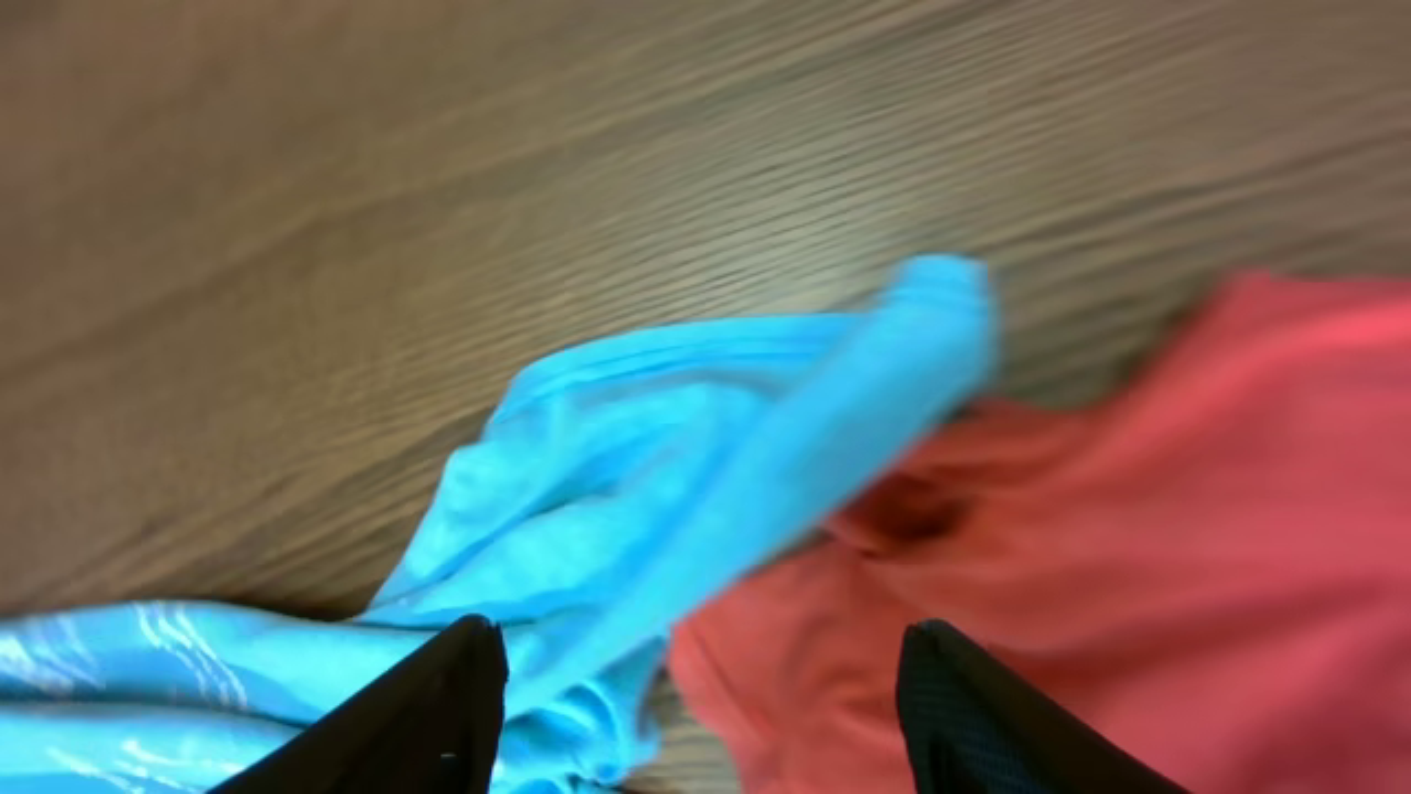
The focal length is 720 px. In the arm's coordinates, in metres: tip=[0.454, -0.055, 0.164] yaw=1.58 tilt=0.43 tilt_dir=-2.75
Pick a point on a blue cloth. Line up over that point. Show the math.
Blue cloth: at (684, 440)
Going straight down, the gripper lands at: (778, 484)
Offset right in the image ≈ -0.034 m
Offset up in the image ≈ 0.014 m
Image right, in the arm's axes = (cos(yaw), sin(yaw)) = (cos(1.58), sin(1.58)) = (-0.009, 1.000)
Image up, in the arm's axes = (-sin(yaw), cos(yaw)) = (-1.000, -0.009)
Move = offset right · image right + offset up · image up = -0.034 · (-0.009, 1.000) + 0.014 · (-1.000, -0.009) = (-0.014, -0.034) m
Goal = tip + move = (0.454, -0.055) + (-0.014, -0.034) = (0.440, -0.089) m
Length of the move = √((-0.014)² + (-0.034)²) = 0.037 m
Already lined up (within 0.02 m)? 0.037 ≥ 0.02, so no
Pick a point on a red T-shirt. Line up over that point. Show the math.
Red T-shirt: at (1154, 539)
Going straight down, the gripper lands at: (778, 484)
Offset right in the image ≈ 0.121 m
Offset up in the image ≈ -0.015 m
Image right, in the arm's axes = (cos(yaw), sin(yaw)) = (cos(1.58), sin(1.58)) = (-0.009, 1.000)
Image up, in the arm's axes = (-sin(yaw), cos(yaw)) = (-1.000, -0.009)
Move = offset right · image right + offset up · image up = 0.121 · (-0.009, 1.000) + (-0.015) · (-1.000, -0.009) = (0.014, 0.121) m
Goal = tip + move = (0.454, -0.055) + (0.014, 0.121) = (0.468, 0.066) m
Length of the move = √(0.014² + 0.121²) = 0.122 m
Already lined up (within 0.02 m)? 0.122 ≥ 0.02, so no
